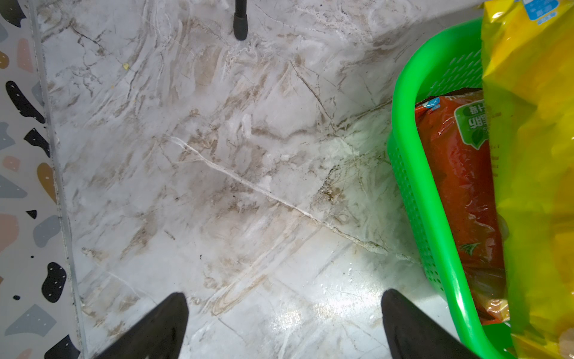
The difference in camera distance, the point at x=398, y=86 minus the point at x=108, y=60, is -11.0 cm.
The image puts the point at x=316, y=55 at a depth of 25.6 cm.
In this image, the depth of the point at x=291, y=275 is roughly 23.5 cm.
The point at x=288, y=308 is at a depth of 23.2 cm.
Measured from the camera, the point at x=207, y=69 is 25.9 cm away.
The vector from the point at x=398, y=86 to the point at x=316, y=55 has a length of 13.9 cm.
